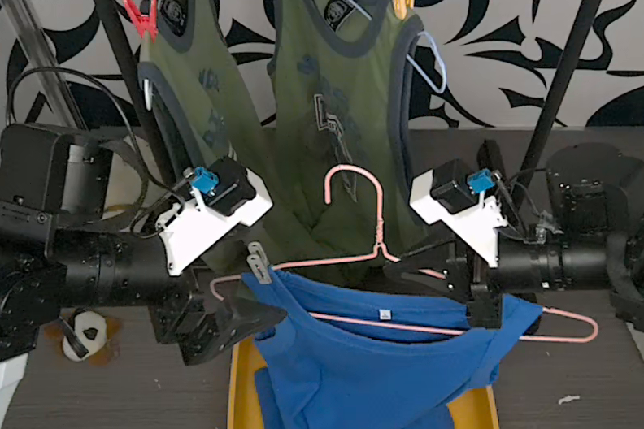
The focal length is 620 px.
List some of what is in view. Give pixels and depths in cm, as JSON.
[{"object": "blue wire hanger", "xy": [427, 56], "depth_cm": 115.8}]
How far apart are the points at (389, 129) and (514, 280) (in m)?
0.271
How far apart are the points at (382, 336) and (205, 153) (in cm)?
28.6
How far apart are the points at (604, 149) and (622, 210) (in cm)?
5.1
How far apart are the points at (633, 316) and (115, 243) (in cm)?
37.9
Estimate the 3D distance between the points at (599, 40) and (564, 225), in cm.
78.1
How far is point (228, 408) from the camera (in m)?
0.815
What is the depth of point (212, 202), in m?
0.433
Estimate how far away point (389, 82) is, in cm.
66.0
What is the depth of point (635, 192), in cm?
42.5
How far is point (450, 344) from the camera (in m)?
0.628
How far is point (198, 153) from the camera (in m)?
0.674
